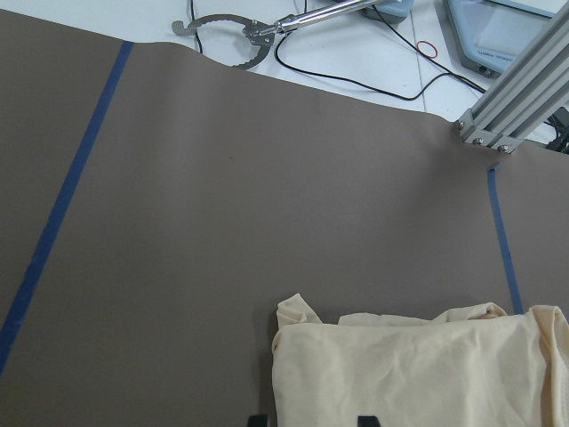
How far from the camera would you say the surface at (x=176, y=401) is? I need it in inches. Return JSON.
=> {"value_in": 10.6}
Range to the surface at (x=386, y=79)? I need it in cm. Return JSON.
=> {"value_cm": 66.1}
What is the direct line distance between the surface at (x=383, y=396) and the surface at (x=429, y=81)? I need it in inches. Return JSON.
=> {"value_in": 21.6}
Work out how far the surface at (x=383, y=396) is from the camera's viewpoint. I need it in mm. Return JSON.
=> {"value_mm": 304}
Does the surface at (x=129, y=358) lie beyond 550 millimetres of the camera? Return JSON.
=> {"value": false}
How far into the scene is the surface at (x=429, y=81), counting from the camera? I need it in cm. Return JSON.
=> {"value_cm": 68.7}
